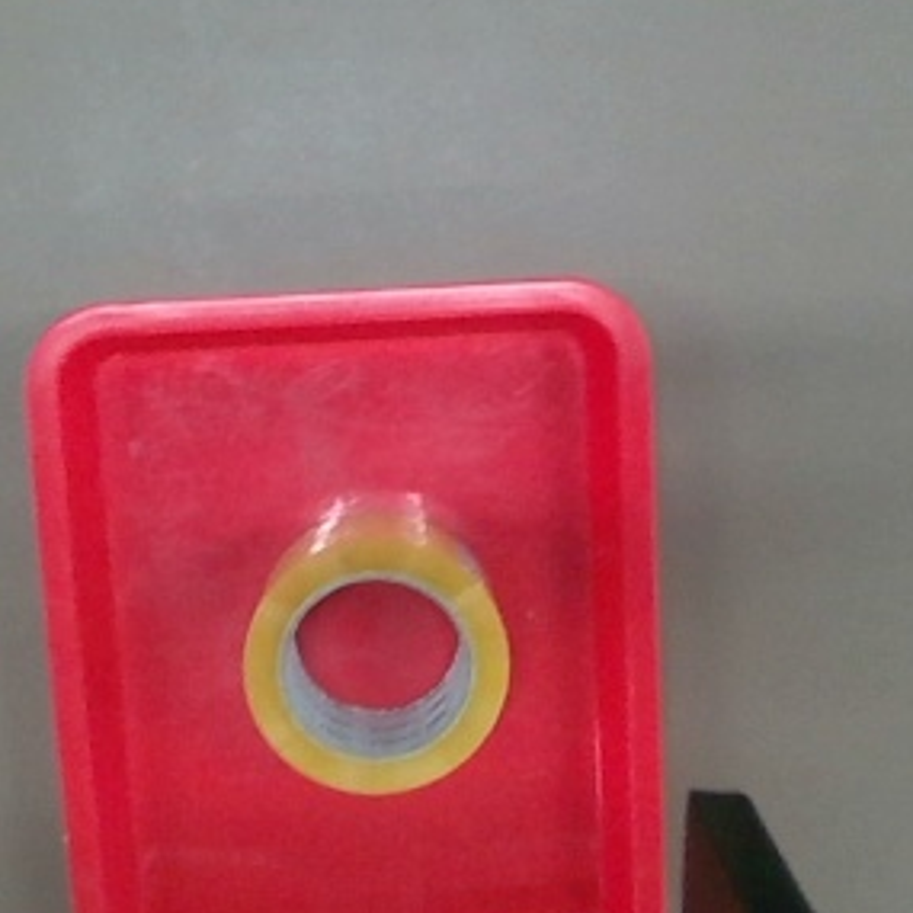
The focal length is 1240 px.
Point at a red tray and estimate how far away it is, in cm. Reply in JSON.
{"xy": [254, 895], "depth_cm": 58.1}
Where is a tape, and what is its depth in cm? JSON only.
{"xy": [376, 751], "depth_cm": 52.8}
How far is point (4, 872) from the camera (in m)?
0.578
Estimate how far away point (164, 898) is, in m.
0.579
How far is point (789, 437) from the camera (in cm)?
56.5
